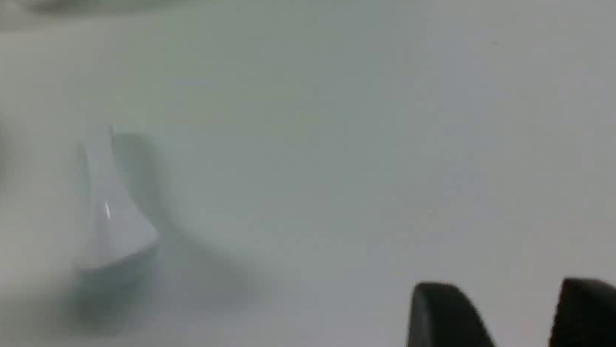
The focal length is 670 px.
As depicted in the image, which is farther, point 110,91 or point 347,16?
point 347,16

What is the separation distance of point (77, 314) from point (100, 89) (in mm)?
192

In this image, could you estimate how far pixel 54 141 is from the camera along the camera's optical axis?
388 mm

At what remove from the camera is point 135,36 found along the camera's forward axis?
0.497m

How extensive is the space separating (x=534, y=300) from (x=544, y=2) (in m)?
0.332

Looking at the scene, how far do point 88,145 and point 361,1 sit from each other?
0.892ft

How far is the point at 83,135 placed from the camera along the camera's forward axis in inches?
15.54

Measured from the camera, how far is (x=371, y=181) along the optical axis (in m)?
0.368

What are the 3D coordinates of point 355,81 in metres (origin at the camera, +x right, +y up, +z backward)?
(0.031, 0.061, -0.452)

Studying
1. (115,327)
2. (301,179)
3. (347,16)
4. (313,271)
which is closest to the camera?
(115,327)

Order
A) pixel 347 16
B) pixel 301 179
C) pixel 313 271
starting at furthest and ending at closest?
pixel 347 16 → pixel 301 179 → pixel 313 271

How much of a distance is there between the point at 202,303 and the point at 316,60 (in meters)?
0.232

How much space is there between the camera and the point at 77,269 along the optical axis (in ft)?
1.012

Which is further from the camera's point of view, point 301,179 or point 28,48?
point 28,48

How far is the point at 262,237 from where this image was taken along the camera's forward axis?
33.0 cm

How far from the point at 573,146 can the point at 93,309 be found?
0.277m

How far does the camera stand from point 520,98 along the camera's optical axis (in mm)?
439

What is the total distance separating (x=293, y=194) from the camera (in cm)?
35.7

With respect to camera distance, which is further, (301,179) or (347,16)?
(347,16)

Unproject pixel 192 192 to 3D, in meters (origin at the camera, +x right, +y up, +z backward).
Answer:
(-0.061, -0.010, -0.356)

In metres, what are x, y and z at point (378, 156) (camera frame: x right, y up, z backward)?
(0.040, 0.010, -0.387)

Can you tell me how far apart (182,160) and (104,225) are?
6.4 centimetres

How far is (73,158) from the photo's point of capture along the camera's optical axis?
0.375 metres
